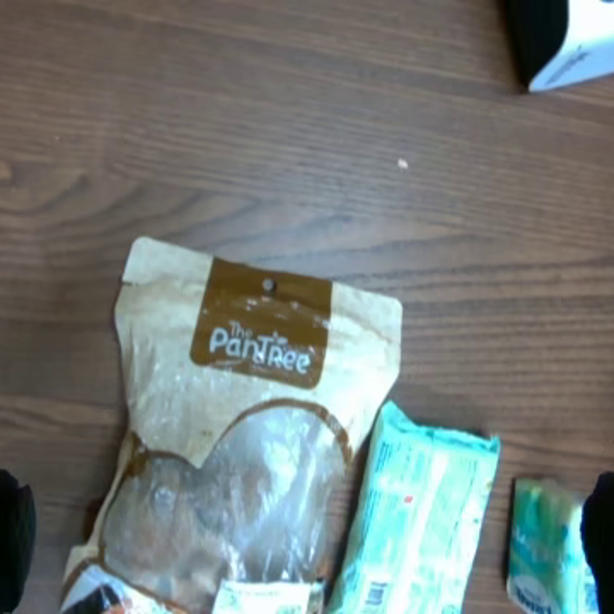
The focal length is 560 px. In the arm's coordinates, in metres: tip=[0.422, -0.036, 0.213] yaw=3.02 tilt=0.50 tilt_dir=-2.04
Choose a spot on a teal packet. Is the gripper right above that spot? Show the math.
Teal packet: at (415, 534)
Going straight down, the gripper lands at: (219, 378)
Error right in the image ≈ 0.110 m
Error up in the image ≈ -0.089 m
Image right, in the arm's axes = (cos(yaw), sin(yaw)) = (cos(3.02), sin(3.02)) = (-0.993, 0.121)
Image up, in the arm's axes = (-sin(yaw), cos(yaw)) = (-0.121, -0.993)
Move = error right * image right + error up * image up = 0.110 * (-0.993, 0.121) + (-0.089) * (-0.121, -0.993) = (-0.098, 0.102) m
New position = tip + move = (0.422, -0.036) + (-0.098, 0.102) = (0.324, 0.066) m
Distance to move = sqrt((-0.098)^2 + 0.102^2) = 0.141 m
Lined up (within 0.02 m)? 0.141 >= 0.02, so no
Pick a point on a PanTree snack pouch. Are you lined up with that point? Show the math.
PanTree snack pouch: at (260, 348)
Going straight down, the gripper lands at: (219, 378)
Error right in the image ≈ 0.020 m
Error up in the image ≈ 0.015 m
Image right, in the arm's axes = (cos(yaw), sin(yaw)) = (cos(3.02), sin(3.02)) = (-0.993, 0.121)
Image up, in the arm's axes = (-sin(yaw), cos(yaw)) = (-0.121, -0.993)
Move = error right * image right + error up * image up = 0.020 * (-0.993, 0.121) + 0.015 * (-0.121, -0.993) = (-0.022, -0.012) m
New position = tip + move = (0.422, -0.036) + (-0.022, -0.012) = (0.400, -0.048) m
Distance to move = sqrt((-0.022)^2 + (-0.012)^2) = 0.025 m
Lined up (within 0.02 m)? 0.025 >= 0.02, so no
